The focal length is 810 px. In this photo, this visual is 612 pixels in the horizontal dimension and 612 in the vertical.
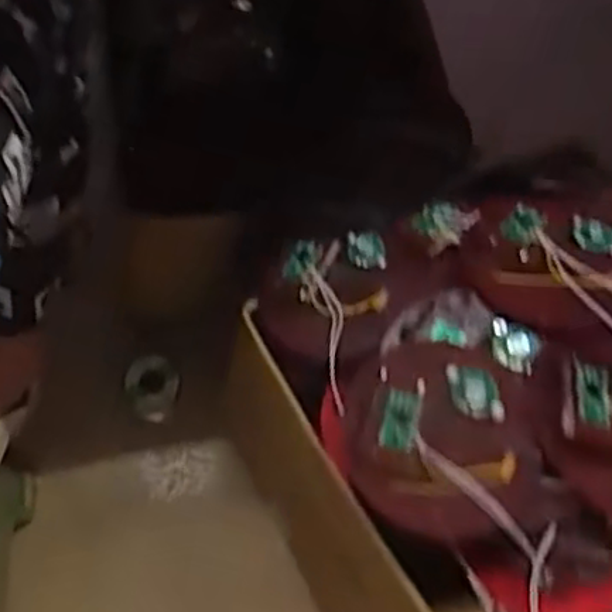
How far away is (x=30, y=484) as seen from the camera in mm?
972

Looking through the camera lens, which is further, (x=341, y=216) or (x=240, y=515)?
(x=240, y=515)

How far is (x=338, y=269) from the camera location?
0.683 metres

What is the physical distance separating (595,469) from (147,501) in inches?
22.59

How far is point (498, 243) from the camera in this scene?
626mm

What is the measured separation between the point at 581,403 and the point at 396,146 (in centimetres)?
33.4

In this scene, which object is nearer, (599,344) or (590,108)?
(599,344)

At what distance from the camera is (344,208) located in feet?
2.604

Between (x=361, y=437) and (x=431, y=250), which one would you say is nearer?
(x=361, y=437)

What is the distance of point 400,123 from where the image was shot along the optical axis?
2.622 ft

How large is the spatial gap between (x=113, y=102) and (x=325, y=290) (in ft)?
1.204

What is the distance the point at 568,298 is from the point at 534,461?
11.6cm

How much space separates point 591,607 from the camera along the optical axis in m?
0.616

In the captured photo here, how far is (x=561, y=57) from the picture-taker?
0.836 m

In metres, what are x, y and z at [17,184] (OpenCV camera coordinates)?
(-0.181, -0.075, 0.485)

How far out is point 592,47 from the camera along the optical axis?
2.667 feet

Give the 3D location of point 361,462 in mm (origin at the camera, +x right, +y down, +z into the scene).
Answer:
(32, 99, 581)

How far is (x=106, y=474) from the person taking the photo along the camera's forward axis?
3.269 ft

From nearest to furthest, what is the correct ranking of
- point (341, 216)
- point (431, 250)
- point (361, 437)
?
point (361, 437), point (431, 250), point (341, 216)

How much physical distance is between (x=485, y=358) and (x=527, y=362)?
29 millimetres

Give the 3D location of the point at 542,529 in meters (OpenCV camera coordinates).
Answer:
(0.147, 0.138, 0.597)

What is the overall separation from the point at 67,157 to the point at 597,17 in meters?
0.508

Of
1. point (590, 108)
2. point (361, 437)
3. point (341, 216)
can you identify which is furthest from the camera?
point (590, 108)
